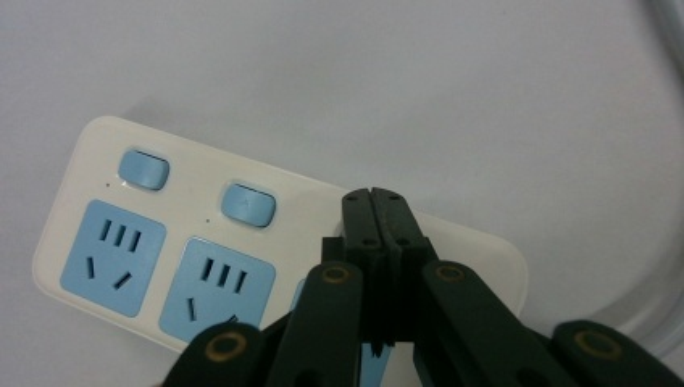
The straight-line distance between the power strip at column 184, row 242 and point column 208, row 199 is 1.7 cm.
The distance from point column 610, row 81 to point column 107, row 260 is 20.4 cm.
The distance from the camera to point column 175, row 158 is 12.5 cm.
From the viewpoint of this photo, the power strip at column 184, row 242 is 12.1 cm away.
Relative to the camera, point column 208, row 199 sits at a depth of 12.1 cm.
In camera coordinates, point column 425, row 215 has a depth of 10.9 cm.
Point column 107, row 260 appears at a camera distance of 12.4 cm.
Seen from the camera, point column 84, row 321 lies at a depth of 15.5 cm.
